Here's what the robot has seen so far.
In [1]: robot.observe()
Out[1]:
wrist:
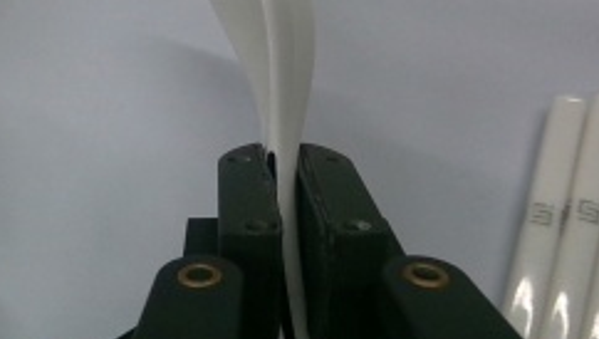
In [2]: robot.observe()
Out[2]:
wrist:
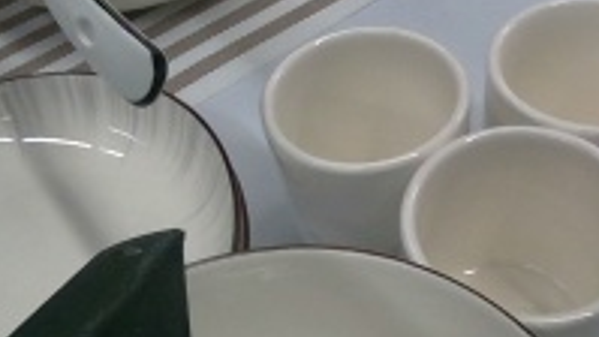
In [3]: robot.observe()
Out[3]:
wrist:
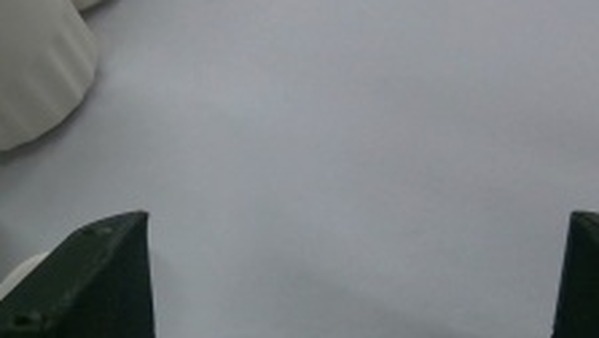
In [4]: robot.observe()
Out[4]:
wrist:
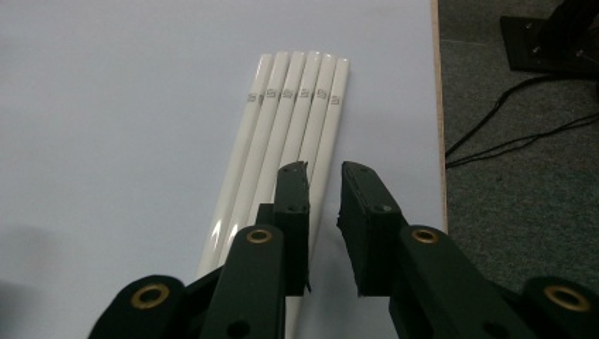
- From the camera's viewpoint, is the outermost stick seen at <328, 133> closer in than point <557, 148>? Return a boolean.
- true
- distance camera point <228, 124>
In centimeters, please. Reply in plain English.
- Close to 14.9 cm.
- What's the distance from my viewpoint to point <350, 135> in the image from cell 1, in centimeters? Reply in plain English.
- Looks like 14.6 cm.
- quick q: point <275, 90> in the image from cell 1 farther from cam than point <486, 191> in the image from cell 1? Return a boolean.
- false
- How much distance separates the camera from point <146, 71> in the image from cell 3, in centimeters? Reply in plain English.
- 20.8 cm from the camera.
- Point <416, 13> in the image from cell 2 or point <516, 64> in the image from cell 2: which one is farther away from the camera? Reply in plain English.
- It would be point <416, 13> in the image from cell 2.
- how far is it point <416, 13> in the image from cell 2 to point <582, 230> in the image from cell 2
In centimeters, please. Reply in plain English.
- Somewhere around 17.8 cm.
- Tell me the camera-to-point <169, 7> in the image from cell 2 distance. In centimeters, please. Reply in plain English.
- About 36.7 cm from the camera.
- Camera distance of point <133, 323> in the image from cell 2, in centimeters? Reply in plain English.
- Around 7.7 cm.
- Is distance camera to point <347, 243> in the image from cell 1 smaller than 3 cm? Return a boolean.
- false
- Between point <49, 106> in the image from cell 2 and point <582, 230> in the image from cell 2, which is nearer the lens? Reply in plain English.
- The closer one is point <582, 230> in the image from cell 2.
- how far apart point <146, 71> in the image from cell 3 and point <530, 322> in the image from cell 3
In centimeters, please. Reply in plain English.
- Around 14.9 cm.
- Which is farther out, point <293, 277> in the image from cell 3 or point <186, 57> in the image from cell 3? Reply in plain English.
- I think point <186, 57> in the image from cell 3.
